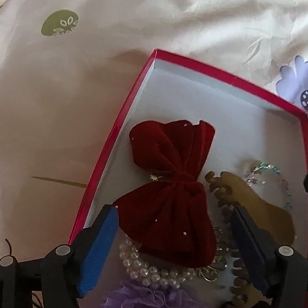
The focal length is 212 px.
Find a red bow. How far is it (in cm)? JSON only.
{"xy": [172, 192], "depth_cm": 14.6}
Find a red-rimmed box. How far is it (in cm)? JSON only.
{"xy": [218, 74], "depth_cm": 22.6}
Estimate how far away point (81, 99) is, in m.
0.191
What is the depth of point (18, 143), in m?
0.157
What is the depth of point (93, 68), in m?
0.208
